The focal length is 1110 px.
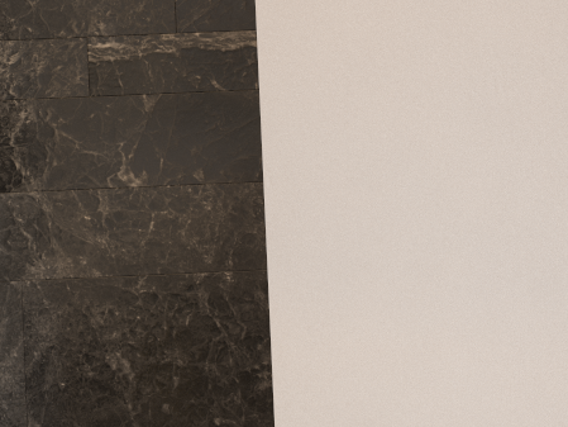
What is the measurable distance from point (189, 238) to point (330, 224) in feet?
3.24

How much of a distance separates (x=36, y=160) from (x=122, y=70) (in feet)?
0.68

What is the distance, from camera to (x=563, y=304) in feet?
2.95

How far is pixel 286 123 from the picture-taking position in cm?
90

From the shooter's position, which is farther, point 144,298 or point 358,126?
point 144,298

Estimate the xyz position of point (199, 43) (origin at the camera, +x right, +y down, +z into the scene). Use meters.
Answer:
(-0.14, -0.28, 1.89)

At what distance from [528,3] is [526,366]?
297 mm

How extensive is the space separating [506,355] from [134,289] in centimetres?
105

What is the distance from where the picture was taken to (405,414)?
882 mm

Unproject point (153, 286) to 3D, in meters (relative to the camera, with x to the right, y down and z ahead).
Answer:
(-0.22, 0.12, 1.85)

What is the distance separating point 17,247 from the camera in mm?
1860

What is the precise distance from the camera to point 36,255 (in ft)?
6.10

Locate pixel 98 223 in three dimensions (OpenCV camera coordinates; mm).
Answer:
(-309, 18, 1863)

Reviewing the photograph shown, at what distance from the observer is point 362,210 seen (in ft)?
2.94

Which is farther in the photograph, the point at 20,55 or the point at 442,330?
the point at 20,55

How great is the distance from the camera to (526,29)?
0.92 m

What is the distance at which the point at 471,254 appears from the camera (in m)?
0.90

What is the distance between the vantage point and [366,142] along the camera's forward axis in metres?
0.90

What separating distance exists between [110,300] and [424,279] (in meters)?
1.04

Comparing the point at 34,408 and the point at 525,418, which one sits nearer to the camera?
the point at 525,418

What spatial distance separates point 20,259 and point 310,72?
1075 millimetres
